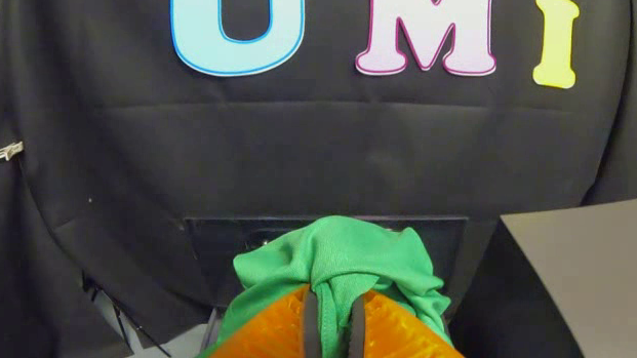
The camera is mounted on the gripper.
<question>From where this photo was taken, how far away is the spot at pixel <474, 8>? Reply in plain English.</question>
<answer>In camera coordinates, the spot at pixel <474, 8> has a depth of 62.0 cm.</answer>
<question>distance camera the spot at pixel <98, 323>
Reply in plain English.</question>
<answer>The estimated depth of the spot at pixel <98, 323> from the camera is 87.6 cm.</answer>
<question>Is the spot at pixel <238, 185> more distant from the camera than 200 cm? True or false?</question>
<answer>False</answer>
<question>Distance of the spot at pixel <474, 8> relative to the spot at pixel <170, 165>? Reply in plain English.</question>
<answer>Measured point to point, the spot at pixel <170, 165> and the spot at pixel <474, 8> are 82.1 cm apart.</answer>
